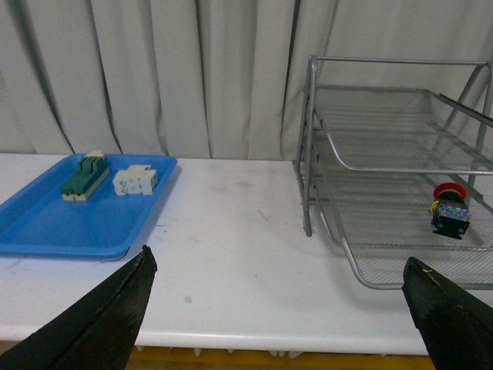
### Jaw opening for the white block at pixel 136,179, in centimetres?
roughly 8.6 centimetres

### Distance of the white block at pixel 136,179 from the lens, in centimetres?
roughly 60.1 centimetres

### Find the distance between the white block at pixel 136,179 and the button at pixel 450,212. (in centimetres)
roughly 51.9 centimetres

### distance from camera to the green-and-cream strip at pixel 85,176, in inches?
roughly 24.6 inches

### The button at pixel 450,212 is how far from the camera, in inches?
roughly 14.7 inches

